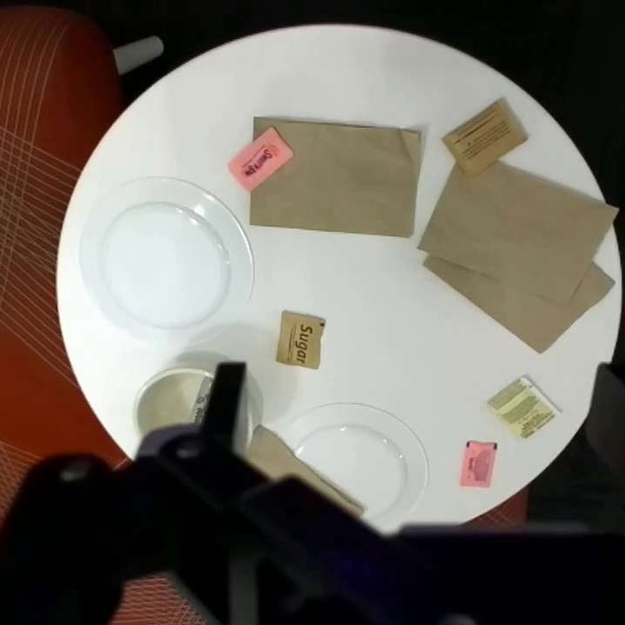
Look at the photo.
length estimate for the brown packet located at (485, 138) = 2.6 inches.
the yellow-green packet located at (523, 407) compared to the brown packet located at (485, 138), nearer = The brown packet.
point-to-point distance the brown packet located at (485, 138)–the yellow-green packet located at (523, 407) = 12.0 inches.
